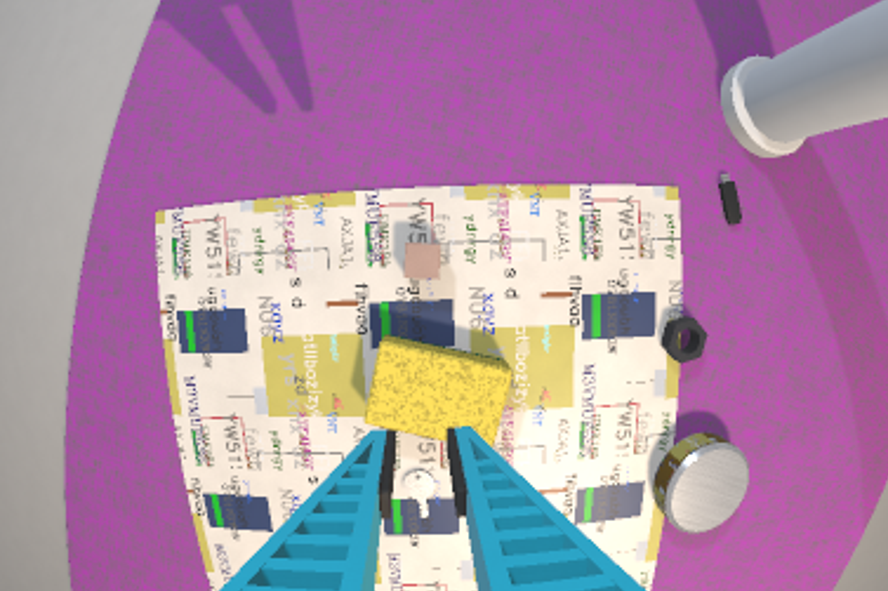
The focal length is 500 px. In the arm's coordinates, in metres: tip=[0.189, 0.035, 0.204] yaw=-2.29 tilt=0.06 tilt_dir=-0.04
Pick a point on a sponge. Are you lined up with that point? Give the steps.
Sponge: pixel (436, 389)
Where the gripper would land: (428, 332)
Gap right in the image ≈ 0.005 m
Gap up in the image ≈ -0.036 m
Image right, in the arm's axes = (cos(yaw), sin(yaw)) = (cos(-2.29), sin(-2.29)) = (-0.659, -0.752)
Image up, in the arm's axes = (-sin(yaw), cos(yaw)) = (0.752, -0.659)
Move = gap right × image right + gap up × image up = 0.005 × (-0.659, -0.752) + (-0.036) × (0.752, -0.659) = (-0.030, 0.020) m
Target = tip + move = (0.189, 0.035) + (-0.030, 0.020) = (0.159, 0.055) m
Distance to move = √((-0.030)² + 0.020²) = 0.036 m
Lined up (within 0.02 m)? 0.036 ≥ 0.02, so no
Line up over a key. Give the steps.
Key: pixel (420, 488)
Where the gripper would land: (428, 332)
Gap right in the image ≈ -0.009 m
Gap up in the image ≈ -0.128 m
Image right, in the arm's axes = (cos(yaw), sin(yaw)) = (cos(-2.29), sin(-2.29)) = (-0.659, -0.752)
Image up, in the arm's axes = (-sin(yaw), cos(yaw)) = (0.752, -0.659)
Move = gap right × image right + gap up × image up = -0.009 × (-0.659, -0.752) + (-0.128) × (0.752, -0.659) = (-0.090, 0.091) m
Target = tip + move = (0.189, 0.035) + (-0.090, 0.091) = (0.099, 0.126) m
Distance to move = √((-0.090)² + 0.091²) = 0.128 m
Lined up before moving (within 0.02 m)? 0.128 ≥ 0.02, so no
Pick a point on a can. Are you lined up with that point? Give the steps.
Can: pixel (700, 481)
Where the gripper would land: (428, 332)
Gap right in the image ≈ 0.219 m
Gap up in the image ≈ -0.126 m
Image right, in the arm's axes = (cos(yaw), sin(yaw)) = (cos(-2.29), sin(-2.29)) = (-0.659, -0.752)
Image up, in the arm's axes = (-sin(yaw), cos(yaw)) = (0.752, -0.659)
Move = gap right × image right + gap up × image up = 0.219 × (-0.659, -0.752) + (-0.126) × (0.752, -0.659) = (-0.239, -0.082) m
Target = tip + move = (0.189, 0.035) + (-0.239, -0.082) = (-0.050, -0.047) m
Distance to move = √((-0.239)² + (-0.082)²) = 0.253 m
Lined up (within 0.02 m)? 0.253 ≥ 0.02, so no
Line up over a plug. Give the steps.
Plug: pixel (731, 201)
Where the gripper would land: (428, 332)
Gap right in the image ≈ 0.255 m
Gap up in the image ≈ 0.101 m
Image right, in the arm's axes = (cos(yaw), sin(yaw)) = (cos(-2.29), sin(-2.29)) = (-0.659, -0.752)
Image up, in the arm's axes = (-sin(yaw), cos(yaw)) = (0.752, -0.659)
Move = gap right × image right + gap up × image up = 0.255 × (-0.659, -0.752) + 0.101 × (0.752, -0.659) = (-0.092, -0.258) m
Target = tip + move = (0.189, 0.035) + (-0.092, -0.258) = (0.097, -0.223) m
Distance to move = √((-0.092)² + (-0.258)²) = 0.274 m
Lined up before moving (within 0.02 m)? 0.274 ≥ 0.02, so no
